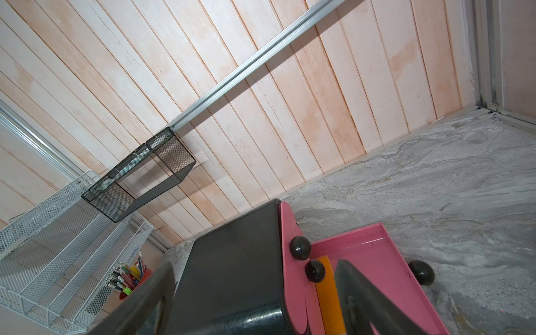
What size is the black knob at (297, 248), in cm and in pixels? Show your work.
True span ~ 3.1 cm
Edges: (289, 248), (311, 248)
Span in pixels = 311 - 289 = 22 px
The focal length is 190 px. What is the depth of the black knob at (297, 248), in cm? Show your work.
Depth = focal length * true span / span in pixels = 190 * 3.1 / 22 = 26.8 cm
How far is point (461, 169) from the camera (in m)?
0.375
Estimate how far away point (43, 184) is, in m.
0.625
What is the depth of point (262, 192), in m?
0.706
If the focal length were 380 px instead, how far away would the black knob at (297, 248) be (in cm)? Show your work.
Depth = focal length * true span / span in pixels = 380 * 3.1 / 22 = 53.5 cm
